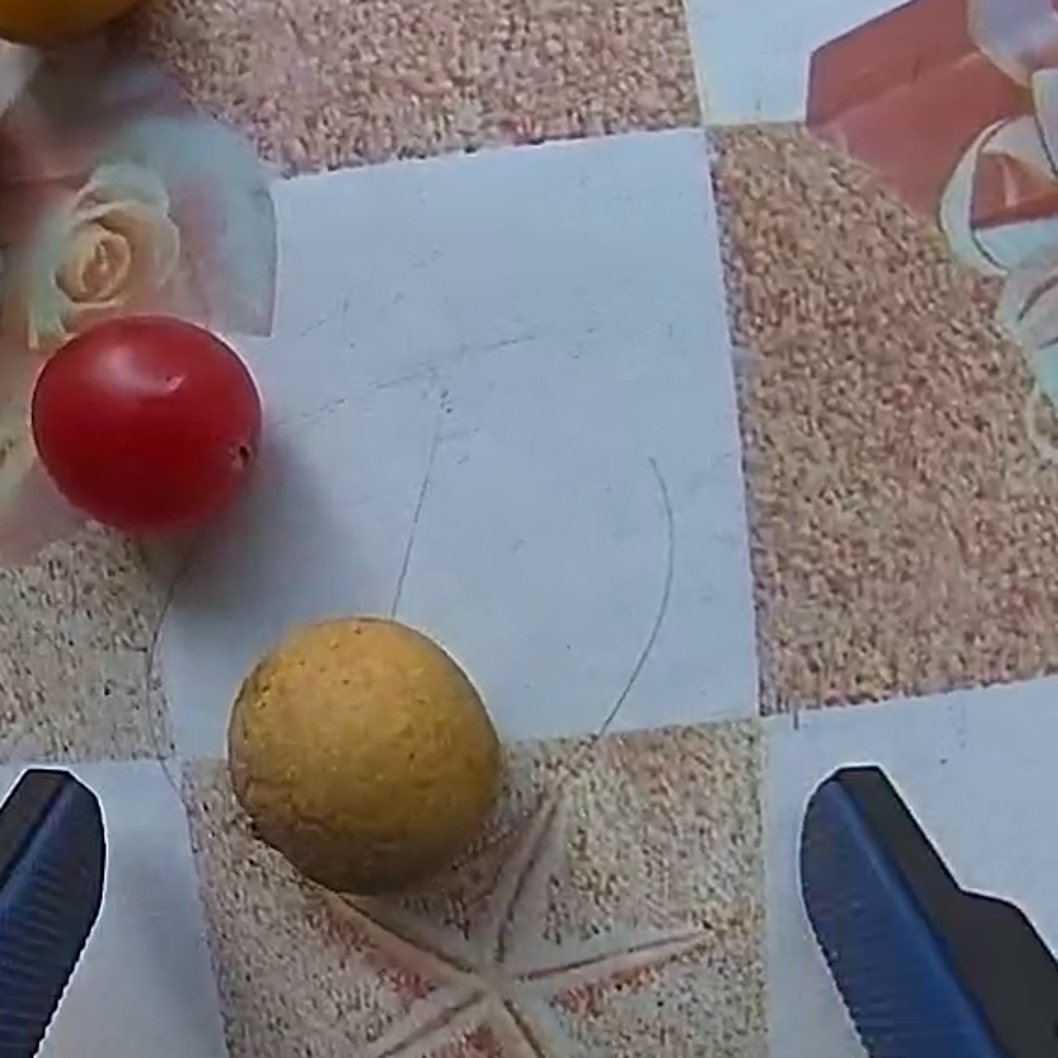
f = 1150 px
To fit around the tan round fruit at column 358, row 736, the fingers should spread 2.6 cm.
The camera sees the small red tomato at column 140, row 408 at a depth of 10.7 cm.
